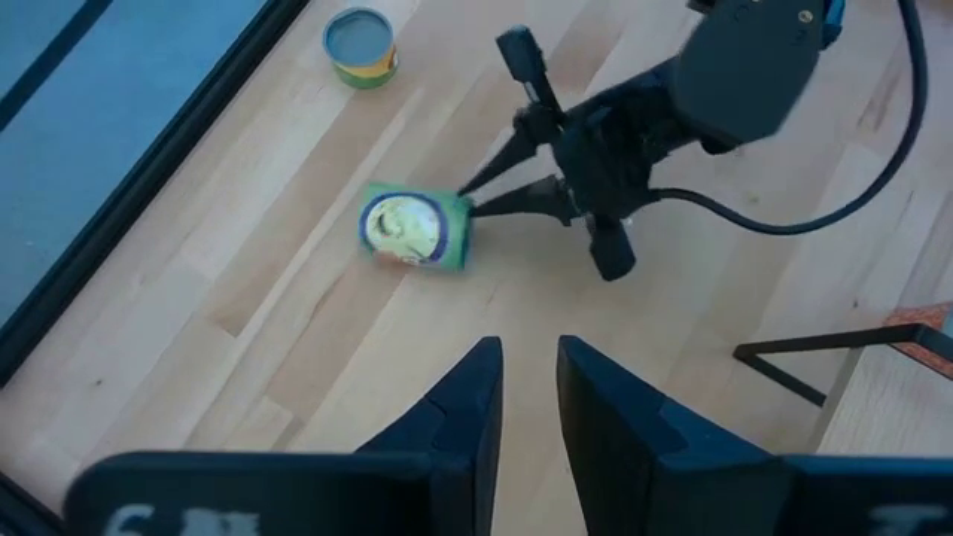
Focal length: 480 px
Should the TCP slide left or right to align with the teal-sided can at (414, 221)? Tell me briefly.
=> Compared with the jaws, the teal-sided can at (414, 221) is off to the left.
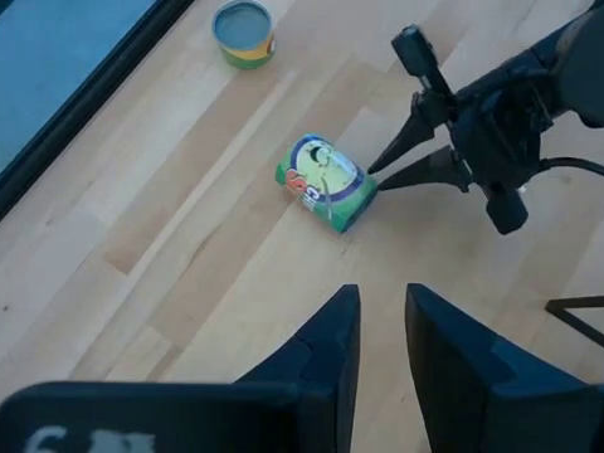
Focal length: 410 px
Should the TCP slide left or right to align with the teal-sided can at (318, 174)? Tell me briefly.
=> Compared with the jaws, the teal-sided can at (318, 174) is off to the left.
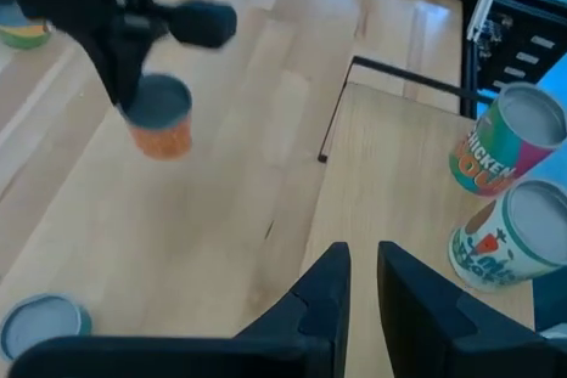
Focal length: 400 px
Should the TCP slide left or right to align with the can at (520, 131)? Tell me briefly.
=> Compared with the jaws, the can at (520, 131) is off to the right.
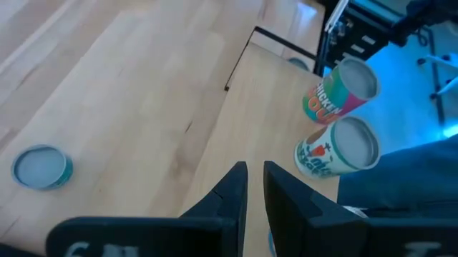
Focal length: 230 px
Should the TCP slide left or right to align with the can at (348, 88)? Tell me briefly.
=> Compared with the jaws, the can at (348, 88) is off to the right.
